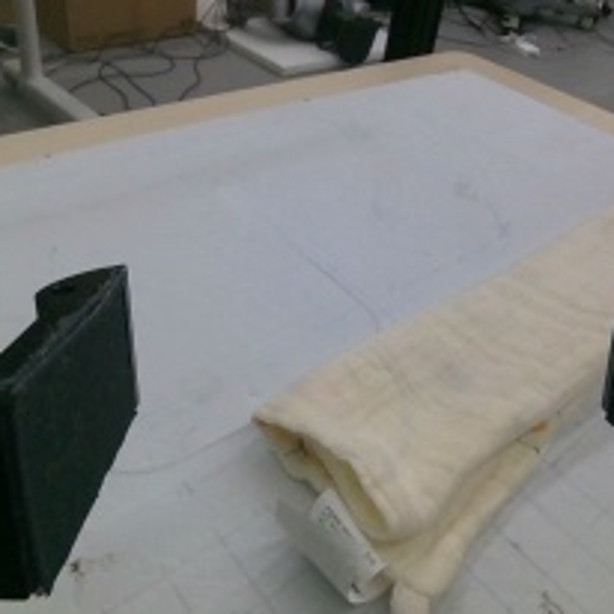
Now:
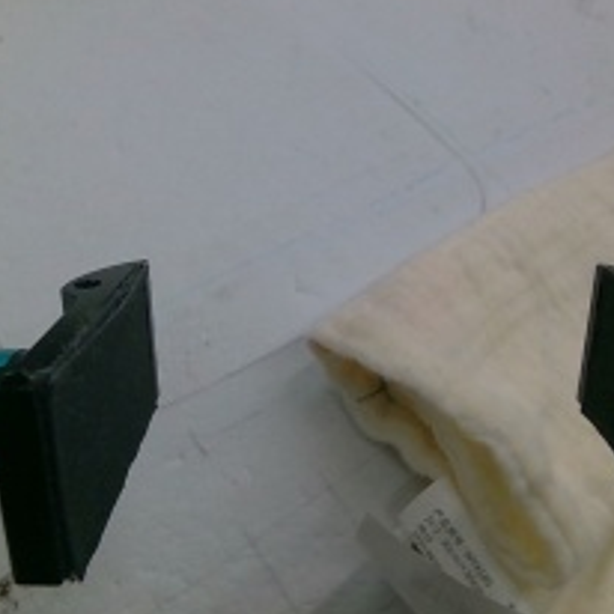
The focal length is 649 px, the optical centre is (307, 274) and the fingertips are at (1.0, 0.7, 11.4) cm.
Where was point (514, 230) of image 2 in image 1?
[384, 347]
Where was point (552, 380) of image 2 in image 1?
[408, 435]
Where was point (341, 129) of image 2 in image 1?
[281, 291]
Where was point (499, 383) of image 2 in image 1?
[371, 436]
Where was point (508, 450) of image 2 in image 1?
[360, 463]
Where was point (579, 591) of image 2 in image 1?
[420, 553]
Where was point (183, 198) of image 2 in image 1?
[176, 342]
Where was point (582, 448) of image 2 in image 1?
[422, 472]
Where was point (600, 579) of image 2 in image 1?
[434, 547]
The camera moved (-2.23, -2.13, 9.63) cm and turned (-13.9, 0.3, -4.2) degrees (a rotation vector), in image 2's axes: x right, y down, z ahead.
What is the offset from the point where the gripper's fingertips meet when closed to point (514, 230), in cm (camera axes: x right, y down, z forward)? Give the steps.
Same point in image 1: (384, 347)
Lens distortion: small
Without the rotation = (384, 347) rotated by (13.9, -0.3, 4.2) degrees = (381, 194)
Parallax in x = 381 - 514 = -133 px
Pixels from centre = 381 - 307 = 74 px
Depth = (focal length · move right - pixels from centre · move ahead) / parallax = (649 · (-2.23) - 74 · 9.63) / (-133) = (-1447.27 - 712.62) / (-133) = -2159.89 / (-133) = 16.2 cm
Right of the camera = (x - centre x) · depth / focal length = (514 - 307) · 16.2 / 649 = 5.2 cm
Down from the camera = (y - centre y) · depth / focal length = (230 - 274) · 16.2 / 649 = -1.1 cm
Offset = (right, down, depth) - fingertips = (5.2, -1.1, 16.2) - (1.0, 0.7, 11.4) = (4.2, -1.8, 4.8) cm
Is that point where the fingertips would close? no
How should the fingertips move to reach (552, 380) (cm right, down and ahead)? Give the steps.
Same point in image 1: (408, 435)
Lens distortion: small
Without the rotation = (408, 435) rotated by (13.9, -0.3, 4.2) degrees = (395, 281)
Parallax in x = 395 - 552 = -157 px
Pixels from centre = 395 - 307 = 88 px
Depth = (focal length · move right - pixels from centre · move ahead) / parallax = (649 · (-2.23) - 88 · 9.63) / (-157) = (-1447.27 - 847.44) / (-157) = -2294.71 / (-157) = 14.6 cm
Right of the camera = (x - centre x) · depth / focal length = (552 - 307) · 14.6 / 649 = 5.5 cm
Down from the camera = (y - centre y) · depth / focal length = (380 - 274) · 14.6 / 649 = 2.4 cm
Offset = (right, down, depth) - fingertips = (5.5, 2.4, 14.6) - (1.0, 0.7, 11.4) = (4.5, 1.7, 3.2) cm
Is that point where the fingertips would close? no
